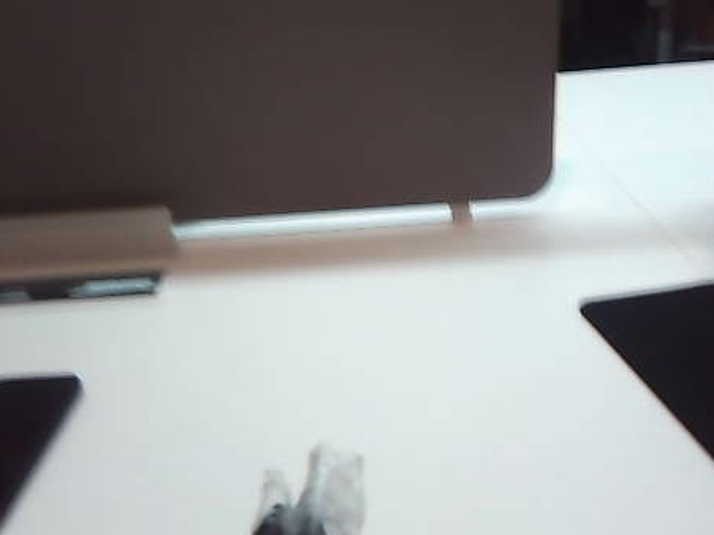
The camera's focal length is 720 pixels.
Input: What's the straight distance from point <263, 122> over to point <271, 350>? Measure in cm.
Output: 26.8 cm
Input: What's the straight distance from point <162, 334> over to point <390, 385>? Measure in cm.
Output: 22.8 cm
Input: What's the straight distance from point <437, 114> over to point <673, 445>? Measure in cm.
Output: 41.0 cm
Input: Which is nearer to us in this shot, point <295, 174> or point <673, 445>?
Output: point <673, 445>
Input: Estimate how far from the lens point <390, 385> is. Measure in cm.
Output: 54.6 cm
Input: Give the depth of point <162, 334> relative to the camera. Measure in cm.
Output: 65.1 cm
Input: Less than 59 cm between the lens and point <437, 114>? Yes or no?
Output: no
